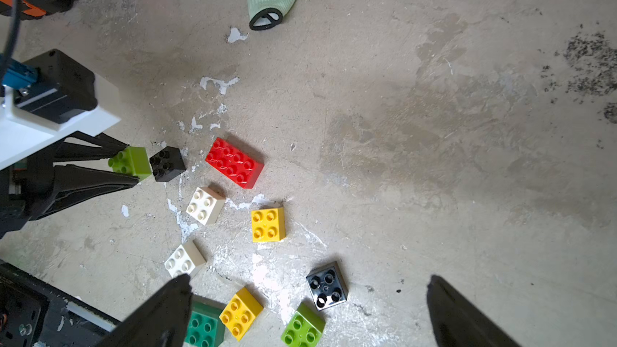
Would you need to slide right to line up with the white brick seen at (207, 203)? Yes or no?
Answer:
No.
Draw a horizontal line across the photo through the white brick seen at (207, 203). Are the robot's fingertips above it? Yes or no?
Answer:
No.
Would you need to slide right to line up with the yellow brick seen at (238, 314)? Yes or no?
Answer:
No.
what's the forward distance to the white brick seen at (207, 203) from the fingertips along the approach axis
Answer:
About 6.6 in.
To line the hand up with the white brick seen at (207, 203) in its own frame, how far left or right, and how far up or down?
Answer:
Left: 4.5 in, down: 3.6 in.
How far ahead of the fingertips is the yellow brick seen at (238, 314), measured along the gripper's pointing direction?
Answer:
About 3.9 in.
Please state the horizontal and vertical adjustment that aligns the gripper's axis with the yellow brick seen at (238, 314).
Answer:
Left: 2.8 in, down: 6.9 in.
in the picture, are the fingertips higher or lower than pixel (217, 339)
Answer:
Higher.
